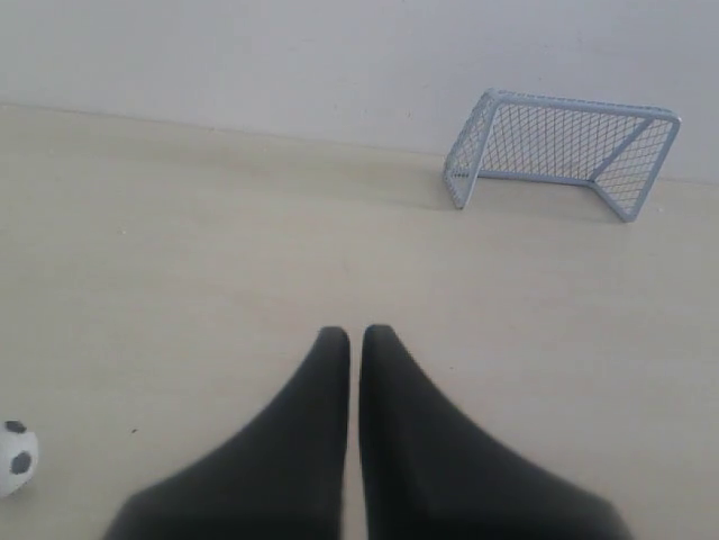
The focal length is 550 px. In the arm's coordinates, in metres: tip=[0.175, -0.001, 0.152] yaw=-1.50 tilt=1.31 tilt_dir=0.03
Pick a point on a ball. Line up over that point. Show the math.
Ball: pixel (17, 457)
Going straight down, the gripper lands: below the image
Error right in the image: about -0.144 m
Error up in the image: about 0.081 m
Image right, in the arm's axes = (cos(yaw), sin(yaw)) = (cos(-1.50), sin(-1.50)) = (0.071, -0.997)
Image up, in the arm's axes = (-sin(yaw), cos(yaw)) = (0.997, 0.071)
Move = error right * image right + error up * image up = -0.144 * (0.071, -0.997) + 0.081 * (0.997, 0.071) = (0.071, 0.149) m
Target = tip + move = (0.175, -0.001) + (0.071, 0.149) = (0.246, 0.148) m
Distance to move = sqrt(0.071^2 + 0.149^2) = 0.165 m
Lined up before moving (within 0.02 m)? 0.165 >= 0.02, so no
